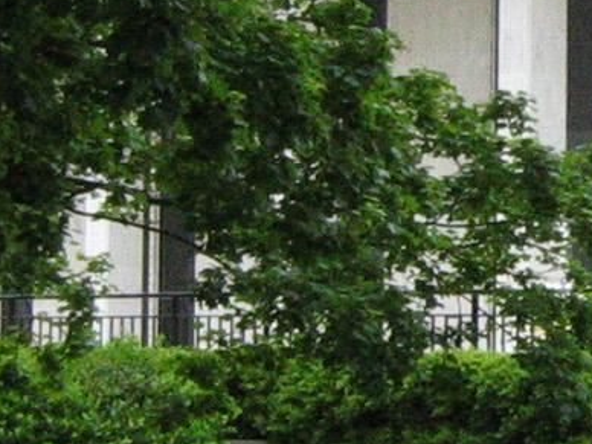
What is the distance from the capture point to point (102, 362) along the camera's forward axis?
59.6 feet

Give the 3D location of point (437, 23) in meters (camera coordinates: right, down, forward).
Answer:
(1.81, -2.58, 31.52)

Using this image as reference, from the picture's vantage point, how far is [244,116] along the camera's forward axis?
11.1 m

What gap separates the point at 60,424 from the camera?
17.6m

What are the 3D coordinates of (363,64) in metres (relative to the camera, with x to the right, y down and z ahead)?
(0.33, -0.77, 11.90)

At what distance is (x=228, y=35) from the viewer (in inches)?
436

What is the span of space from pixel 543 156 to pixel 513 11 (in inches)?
618

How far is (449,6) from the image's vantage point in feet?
103

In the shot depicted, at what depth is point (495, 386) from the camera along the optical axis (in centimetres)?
1563

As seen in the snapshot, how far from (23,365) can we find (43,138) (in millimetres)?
6804

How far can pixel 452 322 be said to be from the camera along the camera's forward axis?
18.4 m

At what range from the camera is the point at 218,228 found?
11687 millimetres

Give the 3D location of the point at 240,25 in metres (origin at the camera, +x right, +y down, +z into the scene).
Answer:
(-0.25, -0.90, 11.23)

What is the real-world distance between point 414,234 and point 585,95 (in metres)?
17.7

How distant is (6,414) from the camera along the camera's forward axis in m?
17.7
